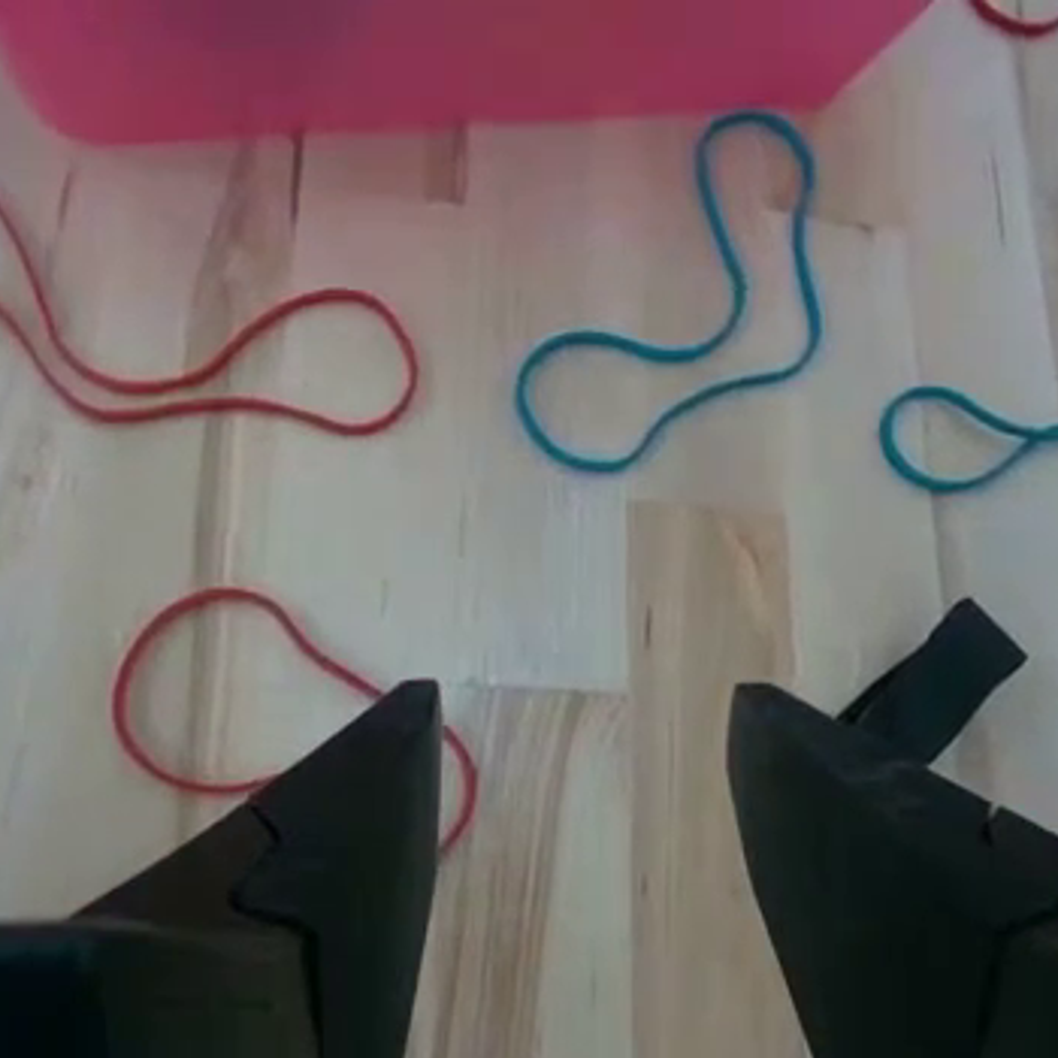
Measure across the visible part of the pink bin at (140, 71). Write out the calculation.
Actual span ≈ 22.0 cm
Opposite edges: (13, 72), (853, 72)
Span in the image = 853 - 13 = 840 px
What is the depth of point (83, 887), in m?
0.198
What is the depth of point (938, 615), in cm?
25.4
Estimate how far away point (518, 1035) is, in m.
0.207
